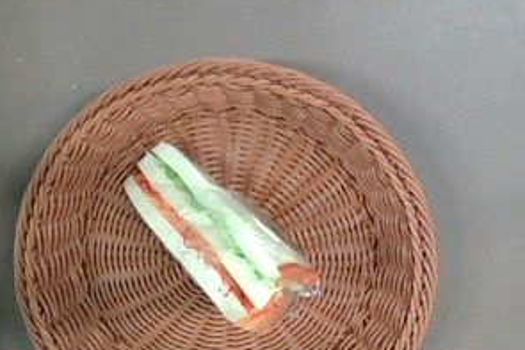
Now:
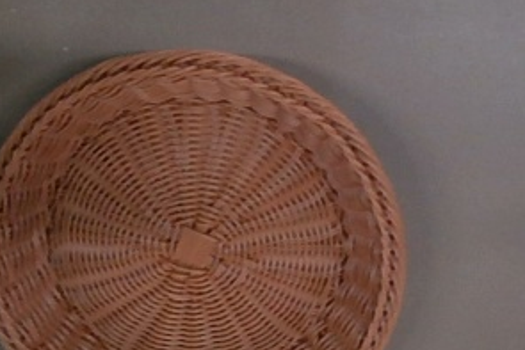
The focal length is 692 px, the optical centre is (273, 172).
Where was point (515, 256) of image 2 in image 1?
out of view
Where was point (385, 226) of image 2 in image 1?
[407, 198]
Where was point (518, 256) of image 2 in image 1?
out of view
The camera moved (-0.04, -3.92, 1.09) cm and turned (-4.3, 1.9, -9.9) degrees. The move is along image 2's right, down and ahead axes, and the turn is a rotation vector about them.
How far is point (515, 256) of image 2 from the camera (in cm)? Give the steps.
In image 1: out of view, so can't triangulate
Depth by eye ≈ 52.4 cm
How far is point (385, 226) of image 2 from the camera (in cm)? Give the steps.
In image 1: (407, 198)
Lens distortion: small
With the camera's turn undone = (407, 198) rotated by (4.3, -1.9, 9.9) degrees = (381, 167)
Disparity in y = 167 - 226 = -59 px
Pixels from centre = 167 - 172 = -5 px
Depth = (focal length · move down - pixels from centre · move ahead) / disparity = (692 · (-3.92) - (-5) · 1.09) / (-59) = (-2712.64 - (-5.45)) / (-59) = -2707.19 / (-59) = 45.9 cm
